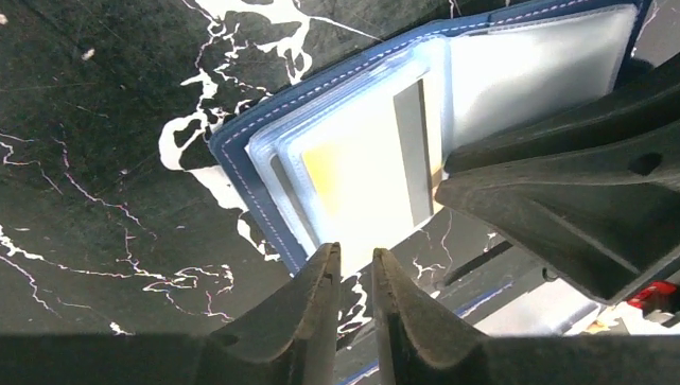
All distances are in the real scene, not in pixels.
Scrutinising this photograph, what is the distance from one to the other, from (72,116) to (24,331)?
94mm

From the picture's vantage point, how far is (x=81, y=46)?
0.110 metres

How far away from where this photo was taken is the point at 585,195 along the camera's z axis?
0.522 feet

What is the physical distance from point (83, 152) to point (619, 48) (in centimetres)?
18.1

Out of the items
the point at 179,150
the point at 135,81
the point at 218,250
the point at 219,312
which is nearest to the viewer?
the point at 135,81

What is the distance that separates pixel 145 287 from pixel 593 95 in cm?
19.2

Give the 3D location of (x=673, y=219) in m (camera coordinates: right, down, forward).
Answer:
(0.108, 0.009, 0.143)

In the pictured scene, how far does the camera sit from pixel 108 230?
0.152 metres

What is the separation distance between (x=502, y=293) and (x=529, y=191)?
27.5cm

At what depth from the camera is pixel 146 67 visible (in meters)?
0.121

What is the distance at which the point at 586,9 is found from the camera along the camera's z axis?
0.161 m

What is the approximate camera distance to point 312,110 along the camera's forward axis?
0.143 m

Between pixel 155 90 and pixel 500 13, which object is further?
pixel 500 13

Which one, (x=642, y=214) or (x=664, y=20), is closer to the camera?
(x=642, y=214)

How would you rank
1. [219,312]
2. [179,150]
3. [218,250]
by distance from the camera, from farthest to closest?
1. [219,312]
2. [218,250]
3. [179,150]

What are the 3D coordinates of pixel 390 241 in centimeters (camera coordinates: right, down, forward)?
(2.3, 2.2, 20.7)

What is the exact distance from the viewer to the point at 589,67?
0.166 metres

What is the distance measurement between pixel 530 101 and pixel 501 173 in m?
0.031

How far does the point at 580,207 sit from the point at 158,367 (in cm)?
16.5

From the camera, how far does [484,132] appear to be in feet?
0.604

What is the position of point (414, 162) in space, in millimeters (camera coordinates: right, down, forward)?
(29, -11, 178)

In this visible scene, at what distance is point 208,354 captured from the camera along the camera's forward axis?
0.038 m
